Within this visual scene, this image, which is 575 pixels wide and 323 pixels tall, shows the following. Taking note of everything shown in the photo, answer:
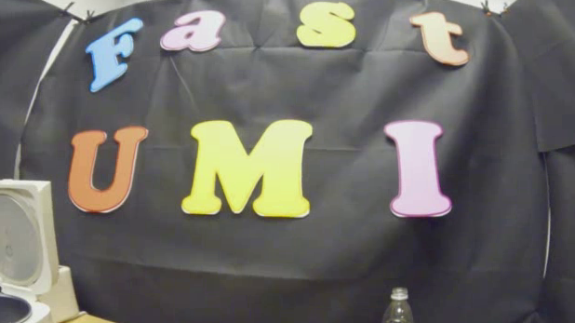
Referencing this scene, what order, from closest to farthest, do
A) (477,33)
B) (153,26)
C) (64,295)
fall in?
(64,295) → (477,33) → (153,26)

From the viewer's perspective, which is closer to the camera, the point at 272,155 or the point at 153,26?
the point at 272,155

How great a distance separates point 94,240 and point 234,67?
724mm

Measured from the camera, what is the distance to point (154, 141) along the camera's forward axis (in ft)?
2.68

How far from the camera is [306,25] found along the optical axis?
91.3 cm

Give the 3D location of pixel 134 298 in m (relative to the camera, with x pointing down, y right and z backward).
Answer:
(0.417, -0.457, -0.686)

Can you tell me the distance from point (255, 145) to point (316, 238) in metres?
0.32

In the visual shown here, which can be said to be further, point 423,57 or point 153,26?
point 153,26

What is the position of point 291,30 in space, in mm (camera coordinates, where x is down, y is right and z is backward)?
(-507, 4, -910)

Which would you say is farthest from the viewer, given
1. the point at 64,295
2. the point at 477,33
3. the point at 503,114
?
the point at 477,33

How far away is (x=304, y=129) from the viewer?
79.8cm

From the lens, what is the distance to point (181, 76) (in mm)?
889

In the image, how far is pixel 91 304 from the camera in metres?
0.65

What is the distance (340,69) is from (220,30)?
1.484ft

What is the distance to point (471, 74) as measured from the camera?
0.77 meters

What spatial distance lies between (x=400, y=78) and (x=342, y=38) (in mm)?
244

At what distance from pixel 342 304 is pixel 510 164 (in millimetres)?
647

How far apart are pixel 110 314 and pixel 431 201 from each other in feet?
3.25

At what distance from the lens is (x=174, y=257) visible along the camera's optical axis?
714 millimetres

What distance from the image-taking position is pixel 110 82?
0.85 meters

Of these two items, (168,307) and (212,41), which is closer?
(168,307)

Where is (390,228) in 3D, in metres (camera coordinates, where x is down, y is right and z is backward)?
(0.181, 0.252, -0.678)

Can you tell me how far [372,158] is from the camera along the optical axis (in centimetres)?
74.4
